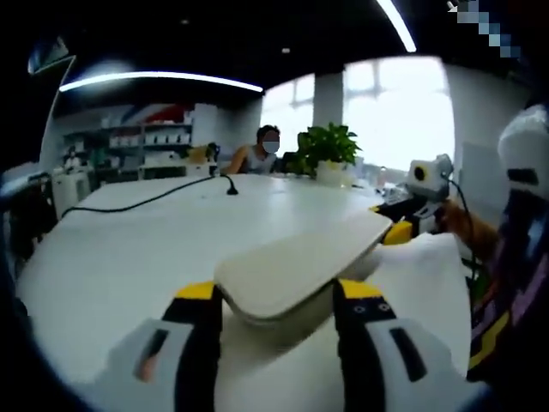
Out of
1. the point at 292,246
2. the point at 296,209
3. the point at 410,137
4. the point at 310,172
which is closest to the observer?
the point at 292,246

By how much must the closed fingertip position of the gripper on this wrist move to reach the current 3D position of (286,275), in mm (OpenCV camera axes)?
(7, -7, -22)

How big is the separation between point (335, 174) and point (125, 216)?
90.6 centimetres

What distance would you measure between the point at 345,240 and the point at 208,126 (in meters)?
5.302

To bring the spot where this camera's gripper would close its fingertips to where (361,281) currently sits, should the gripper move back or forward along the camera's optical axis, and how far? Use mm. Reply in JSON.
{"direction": "forward", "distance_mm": 39}

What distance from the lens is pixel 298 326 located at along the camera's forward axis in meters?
0.109

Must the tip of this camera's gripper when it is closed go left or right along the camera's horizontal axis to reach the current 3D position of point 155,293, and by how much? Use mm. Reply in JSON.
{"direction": "left", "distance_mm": 108}

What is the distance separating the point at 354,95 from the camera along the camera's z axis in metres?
2.272

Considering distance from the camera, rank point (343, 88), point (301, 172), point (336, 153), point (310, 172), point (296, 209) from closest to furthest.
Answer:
1. point (296, 209)
2. point (336, 153)
3. point (310, 172)
4. point (301, 172)
5. point (343, 88)

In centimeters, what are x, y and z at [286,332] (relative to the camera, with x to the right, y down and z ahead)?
(0.5, 9.1, 10.3)

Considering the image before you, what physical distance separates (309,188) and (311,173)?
0.432 metres

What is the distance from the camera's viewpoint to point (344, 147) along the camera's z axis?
3.020 feet

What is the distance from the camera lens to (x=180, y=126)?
396.7 centimetres

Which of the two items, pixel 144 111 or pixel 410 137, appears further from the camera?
pixel 144 111

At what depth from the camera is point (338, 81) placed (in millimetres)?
2414

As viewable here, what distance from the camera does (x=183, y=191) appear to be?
1.751ft

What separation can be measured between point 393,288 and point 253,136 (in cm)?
471.3

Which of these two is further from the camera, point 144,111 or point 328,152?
point 144,111

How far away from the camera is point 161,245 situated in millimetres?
202

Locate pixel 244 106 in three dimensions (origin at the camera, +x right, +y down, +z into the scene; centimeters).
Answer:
(-100.3, -282.0, 460.3)

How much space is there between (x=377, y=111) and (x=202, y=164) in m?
2.829

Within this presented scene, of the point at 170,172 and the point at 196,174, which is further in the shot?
the point at 170,172

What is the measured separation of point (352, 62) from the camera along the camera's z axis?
2085mm

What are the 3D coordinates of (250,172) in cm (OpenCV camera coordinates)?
(-27.4, -29.0, 164.2)

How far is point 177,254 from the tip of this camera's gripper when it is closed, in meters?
0.138

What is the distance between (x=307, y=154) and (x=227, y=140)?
4.537 m

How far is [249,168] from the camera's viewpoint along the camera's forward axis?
162.4 centimetres
